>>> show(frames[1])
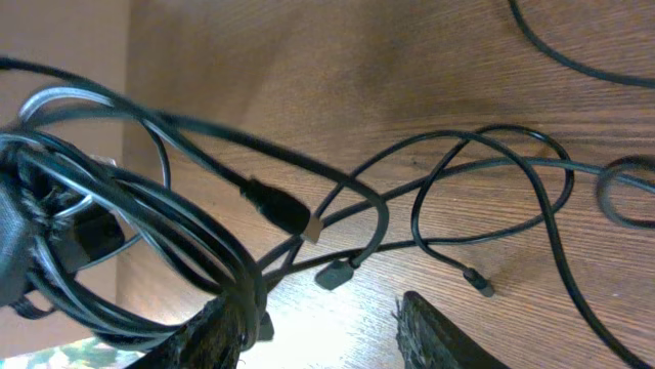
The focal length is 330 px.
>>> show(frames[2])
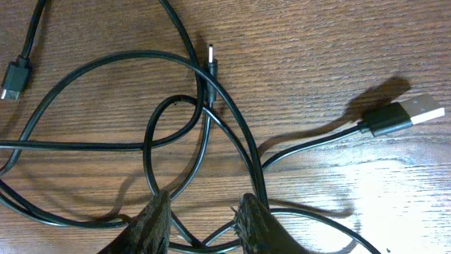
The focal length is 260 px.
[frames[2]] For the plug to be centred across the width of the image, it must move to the right.
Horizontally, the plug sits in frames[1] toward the right.
